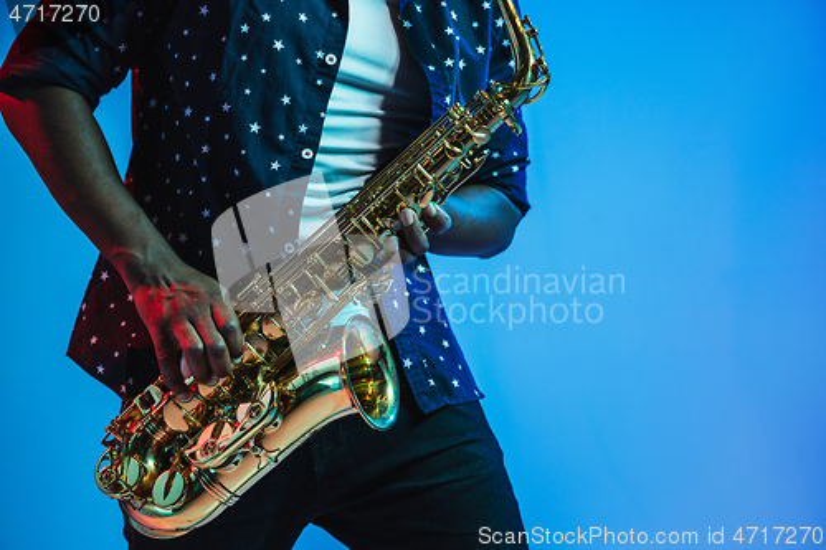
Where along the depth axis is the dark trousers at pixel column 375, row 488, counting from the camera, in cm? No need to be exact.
Approximately 84cm.
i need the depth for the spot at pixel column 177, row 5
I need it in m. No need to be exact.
I'd estimate 0.86m.
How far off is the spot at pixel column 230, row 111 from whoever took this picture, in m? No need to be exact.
Roughly 0.83m.
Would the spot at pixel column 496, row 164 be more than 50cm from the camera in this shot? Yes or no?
yes
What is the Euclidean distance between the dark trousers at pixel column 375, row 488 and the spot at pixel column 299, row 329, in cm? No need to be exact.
It's about 18cm.
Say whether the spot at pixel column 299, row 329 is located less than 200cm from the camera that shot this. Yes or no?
yes
